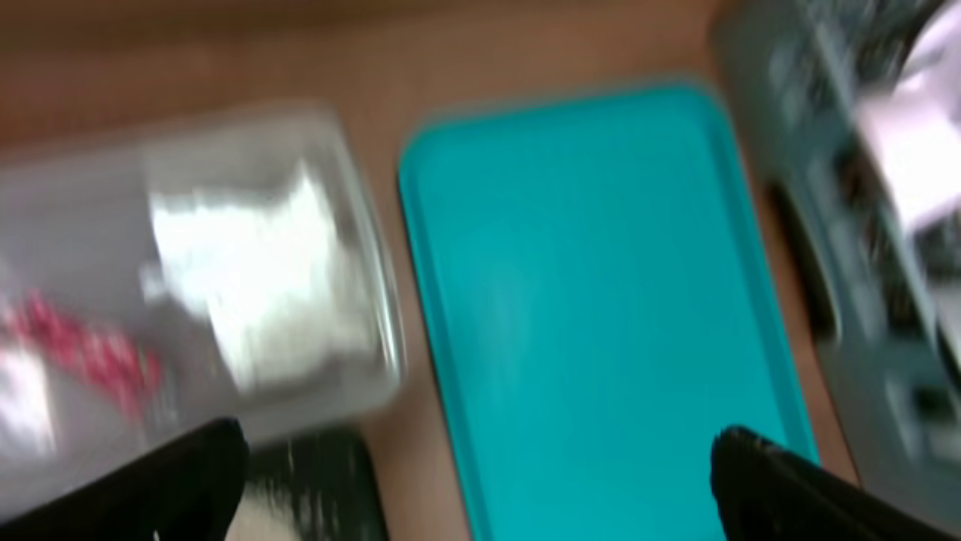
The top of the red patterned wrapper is 4.9 cm above the table.
